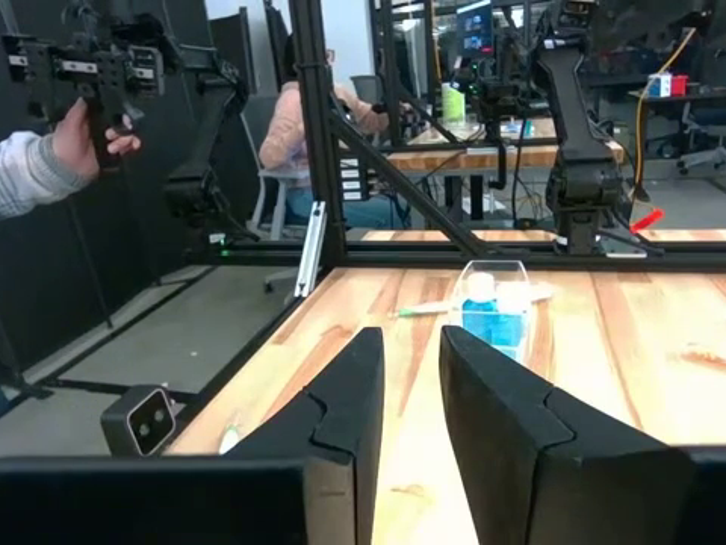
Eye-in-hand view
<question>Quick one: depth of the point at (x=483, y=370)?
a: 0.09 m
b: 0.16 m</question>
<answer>a</answer>
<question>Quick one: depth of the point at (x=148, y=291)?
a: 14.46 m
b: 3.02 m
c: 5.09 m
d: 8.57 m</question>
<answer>b</answer>
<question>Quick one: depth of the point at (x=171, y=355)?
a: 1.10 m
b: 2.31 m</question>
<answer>b</answer>
